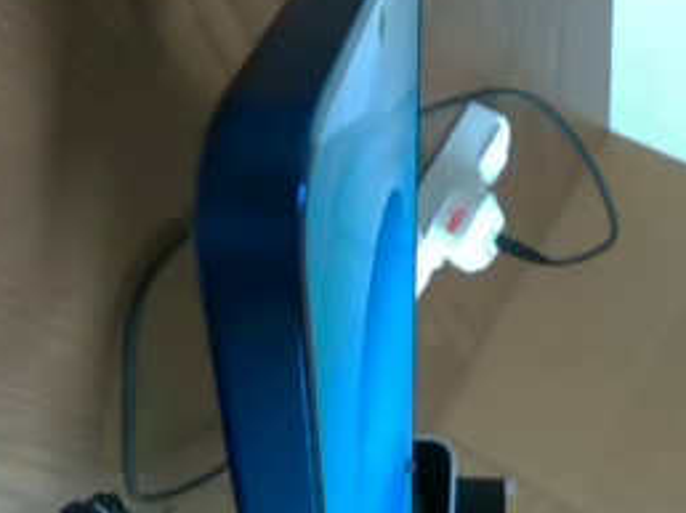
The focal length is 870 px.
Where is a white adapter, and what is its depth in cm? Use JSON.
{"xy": [461, 216], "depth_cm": 55.3}
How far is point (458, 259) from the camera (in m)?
0.577
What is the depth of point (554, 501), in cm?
92.5
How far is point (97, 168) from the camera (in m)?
0.304
